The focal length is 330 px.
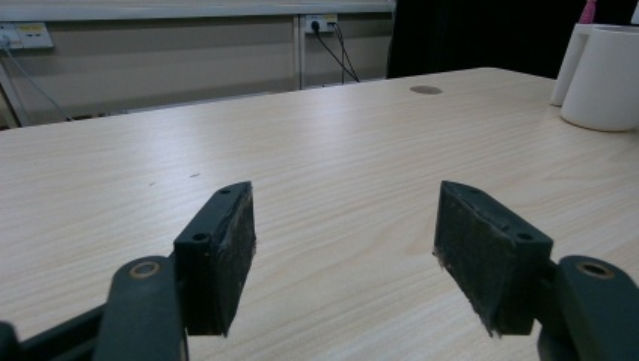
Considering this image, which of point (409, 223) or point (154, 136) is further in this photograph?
point (154, 136)

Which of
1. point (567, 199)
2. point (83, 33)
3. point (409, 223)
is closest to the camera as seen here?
point (409, 223)

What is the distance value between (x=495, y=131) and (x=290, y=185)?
0.243 metres

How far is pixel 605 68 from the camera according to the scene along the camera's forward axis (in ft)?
1.069

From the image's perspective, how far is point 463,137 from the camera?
33.7cm

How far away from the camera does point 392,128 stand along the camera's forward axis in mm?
359

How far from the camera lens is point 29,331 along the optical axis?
13.6 centimetres

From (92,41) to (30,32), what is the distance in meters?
0.171

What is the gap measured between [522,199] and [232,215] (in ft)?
0.755

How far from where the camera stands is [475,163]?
0.288 meters

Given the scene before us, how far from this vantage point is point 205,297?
0.234 feet

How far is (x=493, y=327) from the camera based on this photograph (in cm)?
7.4

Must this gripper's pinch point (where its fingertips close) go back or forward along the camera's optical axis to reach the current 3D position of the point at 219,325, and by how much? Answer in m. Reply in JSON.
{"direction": "back", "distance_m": 0.040}

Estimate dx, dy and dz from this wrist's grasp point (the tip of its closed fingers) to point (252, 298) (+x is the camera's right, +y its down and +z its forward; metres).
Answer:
(-0.042, 0.050, 0.047)

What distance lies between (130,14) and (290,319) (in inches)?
56.12

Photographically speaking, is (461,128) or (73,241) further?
(461,128)

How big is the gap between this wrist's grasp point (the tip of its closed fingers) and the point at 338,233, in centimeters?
9.4

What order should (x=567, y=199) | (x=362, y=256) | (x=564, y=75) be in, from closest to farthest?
1. (x=362, y=256)
2. (x=567, y=199)
3. (x=564, y=75)

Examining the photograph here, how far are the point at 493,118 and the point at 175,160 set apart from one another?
1.171 feet

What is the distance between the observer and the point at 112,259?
18.3 centimetres

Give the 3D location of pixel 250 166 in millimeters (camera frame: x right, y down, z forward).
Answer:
(-58, -12, 281)

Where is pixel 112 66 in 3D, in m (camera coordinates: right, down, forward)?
(-0.810, -0.446, 1.271)

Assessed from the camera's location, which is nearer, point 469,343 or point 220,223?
point 220,223

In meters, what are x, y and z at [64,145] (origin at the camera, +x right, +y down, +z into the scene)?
(-0.250, -0.035, 0.318)

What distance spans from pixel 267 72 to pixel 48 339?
162.9cm

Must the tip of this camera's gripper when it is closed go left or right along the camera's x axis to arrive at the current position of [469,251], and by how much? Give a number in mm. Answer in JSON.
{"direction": "right", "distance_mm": 29}

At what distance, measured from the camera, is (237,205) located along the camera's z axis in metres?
0.088
